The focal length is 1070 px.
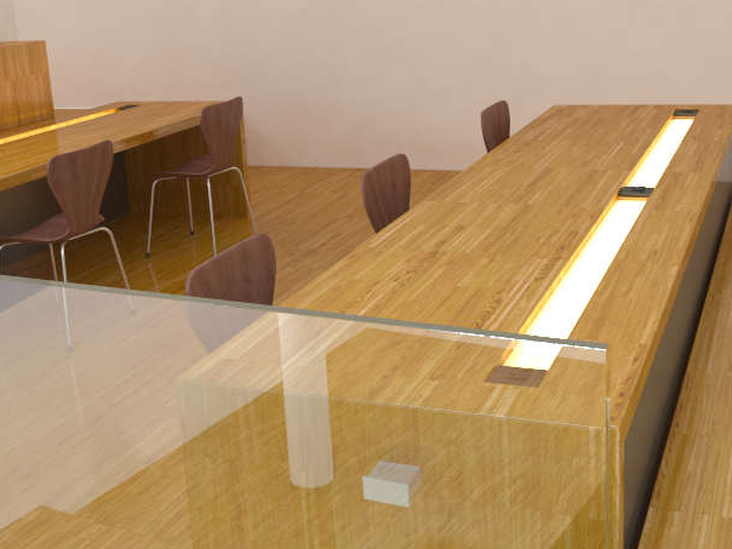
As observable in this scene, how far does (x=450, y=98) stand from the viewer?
6345 millimetres

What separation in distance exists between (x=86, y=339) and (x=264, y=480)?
0.41m

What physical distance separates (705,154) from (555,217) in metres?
0.94

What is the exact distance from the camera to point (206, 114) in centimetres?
464

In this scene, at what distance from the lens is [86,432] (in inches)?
77.0

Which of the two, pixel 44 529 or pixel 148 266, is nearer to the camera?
pixel 44 529

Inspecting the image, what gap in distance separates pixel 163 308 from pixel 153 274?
2931 millimetres

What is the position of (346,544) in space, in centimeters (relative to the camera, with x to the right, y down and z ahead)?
(-3, 44, 176)

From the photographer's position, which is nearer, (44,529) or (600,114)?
(44,529)

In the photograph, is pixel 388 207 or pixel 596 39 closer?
pixel 388 207

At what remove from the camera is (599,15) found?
19.4ft

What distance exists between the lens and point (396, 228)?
281 centimetres

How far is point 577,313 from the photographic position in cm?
218

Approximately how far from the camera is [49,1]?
7.17 m

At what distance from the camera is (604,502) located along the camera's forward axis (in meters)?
1.54

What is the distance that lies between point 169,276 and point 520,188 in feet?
6.42

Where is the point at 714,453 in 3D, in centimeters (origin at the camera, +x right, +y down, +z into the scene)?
(70, 36, 220)

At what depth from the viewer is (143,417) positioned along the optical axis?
6.17ft

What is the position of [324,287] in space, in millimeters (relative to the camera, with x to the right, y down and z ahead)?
(-92, 29, 2348)

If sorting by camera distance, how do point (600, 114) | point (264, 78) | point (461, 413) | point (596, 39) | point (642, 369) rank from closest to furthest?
point (461, 413), point (642, 369), point (600, 114), point (596, 39), point (264, 78)

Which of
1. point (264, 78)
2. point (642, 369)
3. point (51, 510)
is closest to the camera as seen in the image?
point (642, 369)

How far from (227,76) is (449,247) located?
4535 mm

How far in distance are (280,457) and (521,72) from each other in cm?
472
